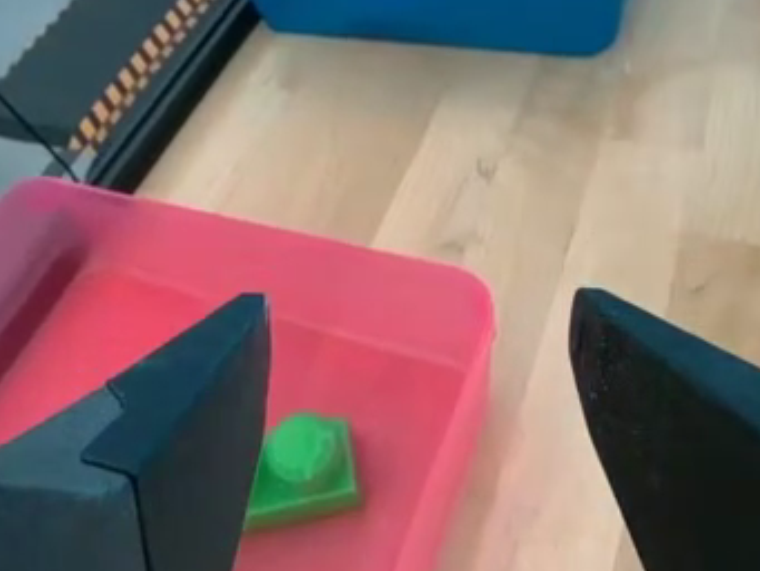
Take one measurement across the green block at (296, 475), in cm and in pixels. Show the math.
True size: about 4.0 cm
Edge pixels: (287, 420), (304, 518)
Size in pixels = sqrt((304 - 287)^2 + (518 - 420)^2) = 99 px
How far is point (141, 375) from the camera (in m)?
0.08
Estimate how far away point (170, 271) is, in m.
0.37
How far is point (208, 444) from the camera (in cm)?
7.8
